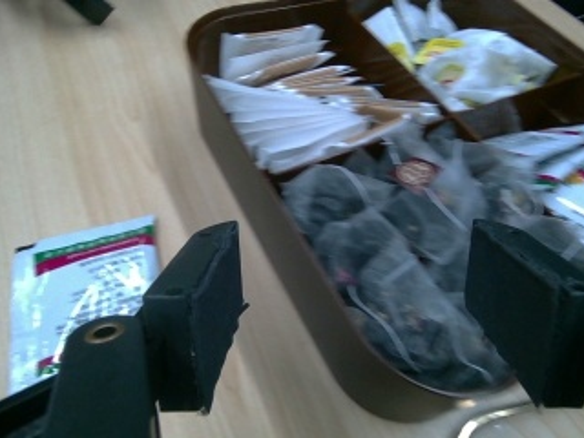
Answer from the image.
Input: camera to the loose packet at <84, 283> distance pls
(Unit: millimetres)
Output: Roughly 206 mm.
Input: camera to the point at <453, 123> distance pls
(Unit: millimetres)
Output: Roughly 226 mm.
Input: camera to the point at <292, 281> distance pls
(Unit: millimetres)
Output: Roughly 193 mm.
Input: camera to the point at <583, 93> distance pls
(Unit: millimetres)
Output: Roughly 267 mm.
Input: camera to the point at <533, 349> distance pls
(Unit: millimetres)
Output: Roughly 71 mm.
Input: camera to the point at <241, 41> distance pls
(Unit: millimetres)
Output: Roughly 251 mm.
